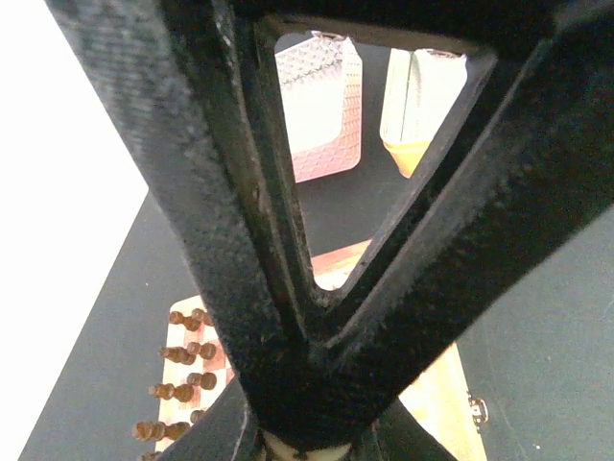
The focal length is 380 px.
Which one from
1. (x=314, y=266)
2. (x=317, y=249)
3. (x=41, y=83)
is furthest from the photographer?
(x=41, y=83)

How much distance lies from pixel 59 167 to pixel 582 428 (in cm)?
63.3

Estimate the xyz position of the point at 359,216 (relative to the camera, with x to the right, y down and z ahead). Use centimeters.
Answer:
(5.0, -1.7, 37.6)

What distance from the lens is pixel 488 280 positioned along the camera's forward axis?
0.04 m

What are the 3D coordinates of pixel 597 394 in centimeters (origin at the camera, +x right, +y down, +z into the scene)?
(18.0, 10.0, 23.2)

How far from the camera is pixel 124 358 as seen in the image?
1.526 ft

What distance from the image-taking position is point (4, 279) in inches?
19.04

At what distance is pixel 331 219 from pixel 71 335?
444 millimetres

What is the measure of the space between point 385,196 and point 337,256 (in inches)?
3.24

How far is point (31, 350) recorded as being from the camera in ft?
1.69

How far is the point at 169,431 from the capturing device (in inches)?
12.80

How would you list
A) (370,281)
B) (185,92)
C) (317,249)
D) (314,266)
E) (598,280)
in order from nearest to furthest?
(185,92) → (370,281) → (598,280) → (314,266) → (317,249)

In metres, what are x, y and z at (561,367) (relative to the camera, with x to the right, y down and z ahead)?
(0.167, 0.089, 0.246)

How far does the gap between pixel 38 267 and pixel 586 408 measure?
618mm

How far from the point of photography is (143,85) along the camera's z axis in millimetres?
32

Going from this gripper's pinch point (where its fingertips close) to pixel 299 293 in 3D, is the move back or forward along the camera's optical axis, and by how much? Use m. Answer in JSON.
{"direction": "back", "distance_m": 0.036}

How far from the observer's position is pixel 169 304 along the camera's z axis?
46.2 centimetres

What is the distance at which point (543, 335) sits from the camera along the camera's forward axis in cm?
25.8

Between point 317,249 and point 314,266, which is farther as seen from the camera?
point 317,249

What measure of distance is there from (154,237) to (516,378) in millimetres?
471

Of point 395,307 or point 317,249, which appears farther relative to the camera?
point 317,249

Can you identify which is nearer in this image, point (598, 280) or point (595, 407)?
point (595, 407)

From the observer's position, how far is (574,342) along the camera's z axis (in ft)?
0.81

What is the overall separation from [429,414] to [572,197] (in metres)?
0.26

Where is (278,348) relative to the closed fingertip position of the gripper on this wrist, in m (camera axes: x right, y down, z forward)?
(-0.005, -0.018, -0.047)

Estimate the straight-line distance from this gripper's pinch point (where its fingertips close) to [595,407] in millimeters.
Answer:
234

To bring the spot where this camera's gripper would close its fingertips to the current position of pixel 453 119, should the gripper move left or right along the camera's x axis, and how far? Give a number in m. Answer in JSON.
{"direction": "right", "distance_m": 0.021}
